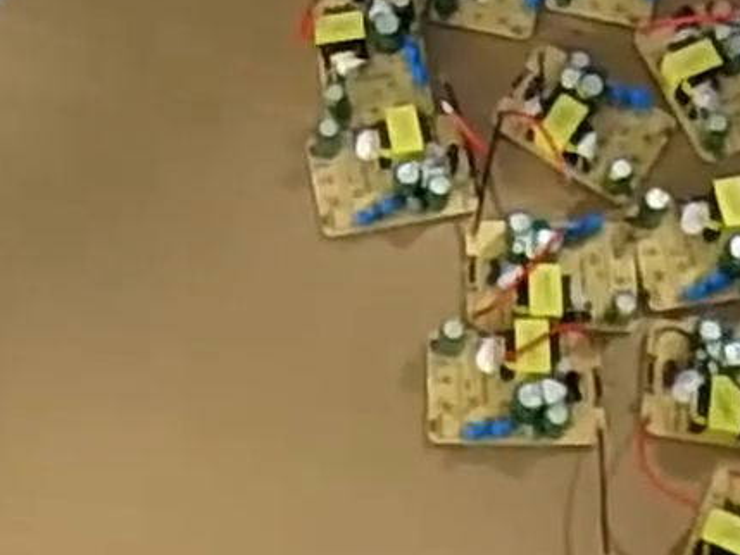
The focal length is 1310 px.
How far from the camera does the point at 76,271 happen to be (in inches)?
17.35

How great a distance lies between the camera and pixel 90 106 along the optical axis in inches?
17.50

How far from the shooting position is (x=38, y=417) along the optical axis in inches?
16.82

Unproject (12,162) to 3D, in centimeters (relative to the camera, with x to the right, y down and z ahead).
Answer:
(-11.8, -3.8, 42.9)

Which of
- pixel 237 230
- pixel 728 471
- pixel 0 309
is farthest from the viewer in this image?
pixel 237 230

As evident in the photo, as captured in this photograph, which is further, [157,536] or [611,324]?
[157,536]

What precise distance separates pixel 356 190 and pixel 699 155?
0.111 metres

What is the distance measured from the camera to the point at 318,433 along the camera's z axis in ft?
1.575

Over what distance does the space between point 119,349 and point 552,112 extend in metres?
0.167

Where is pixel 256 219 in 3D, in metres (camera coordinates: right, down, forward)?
(-0.042, -0.021, 0.476)

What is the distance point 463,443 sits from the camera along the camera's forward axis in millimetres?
388

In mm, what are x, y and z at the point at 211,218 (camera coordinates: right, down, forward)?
(-57, -22, 470)

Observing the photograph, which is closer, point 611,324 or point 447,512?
point 611,324

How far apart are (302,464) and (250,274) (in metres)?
0.071

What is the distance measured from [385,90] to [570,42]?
6.4cm

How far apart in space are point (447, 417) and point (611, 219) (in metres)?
0.083

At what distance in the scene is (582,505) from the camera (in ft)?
1.260

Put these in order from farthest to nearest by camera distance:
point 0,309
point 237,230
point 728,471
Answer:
1. point 237,230
2. point 0,309
3. point 728,471

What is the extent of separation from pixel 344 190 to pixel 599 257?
83mm

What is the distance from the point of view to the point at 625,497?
1.280ft

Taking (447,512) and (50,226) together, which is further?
(447,512)

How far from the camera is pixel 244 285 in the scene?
47.4cm

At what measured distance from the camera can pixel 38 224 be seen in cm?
43.4
